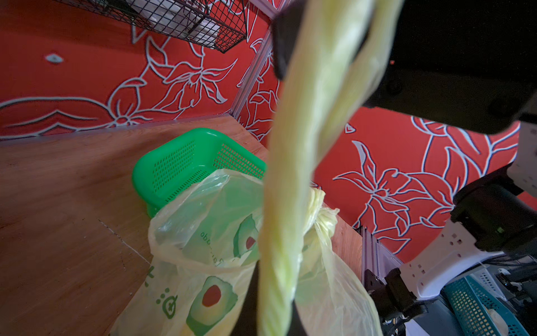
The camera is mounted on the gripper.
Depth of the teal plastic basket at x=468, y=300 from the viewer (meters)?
0.686
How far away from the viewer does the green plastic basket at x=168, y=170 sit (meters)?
0.386
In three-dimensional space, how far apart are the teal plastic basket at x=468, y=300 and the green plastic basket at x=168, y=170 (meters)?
1.082
